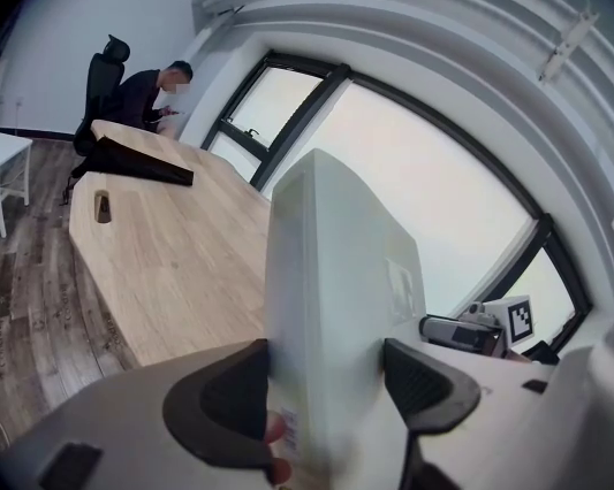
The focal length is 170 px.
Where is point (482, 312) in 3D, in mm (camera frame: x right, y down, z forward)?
(266, 102, 178)

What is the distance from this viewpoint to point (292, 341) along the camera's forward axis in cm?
7.2

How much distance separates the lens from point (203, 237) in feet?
1.18

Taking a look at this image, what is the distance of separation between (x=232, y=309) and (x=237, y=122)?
1.88 meters

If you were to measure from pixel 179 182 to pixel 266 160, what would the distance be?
872 millimetres

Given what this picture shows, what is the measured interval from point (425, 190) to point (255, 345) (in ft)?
3.74

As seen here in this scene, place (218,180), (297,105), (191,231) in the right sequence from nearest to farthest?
(191,231), (218,180), (297,105)

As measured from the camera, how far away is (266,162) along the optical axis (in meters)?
1.22

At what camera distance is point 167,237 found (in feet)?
0.95

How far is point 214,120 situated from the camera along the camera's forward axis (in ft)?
4.78

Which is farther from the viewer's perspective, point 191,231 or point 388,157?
point 388,157

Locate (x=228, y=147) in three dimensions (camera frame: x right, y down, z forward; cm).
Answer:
(-75.5, -92.1, 150.2)

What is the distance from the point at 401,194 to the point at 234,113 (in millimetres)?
1746

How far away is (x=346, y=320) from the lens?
3.03 inches

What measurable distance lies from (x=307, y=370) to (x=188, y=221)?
42.3cm

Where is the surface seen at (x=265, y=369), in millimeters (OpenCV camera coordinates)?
(-22, 63, 76)

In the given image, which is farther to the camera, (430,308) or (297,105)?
(297,105)

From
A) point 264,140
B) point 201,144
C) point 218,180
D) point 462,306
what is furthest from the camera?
point 201,144

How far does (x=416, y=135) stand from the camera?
2.847 feet

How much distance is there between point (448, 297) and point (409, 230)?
0.49m

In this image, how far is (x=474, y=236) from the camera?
0.76 meters

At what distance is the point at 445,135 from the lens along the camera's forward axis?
788 millimetres

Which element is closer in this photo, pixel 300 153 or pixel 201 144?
pixel 300 153
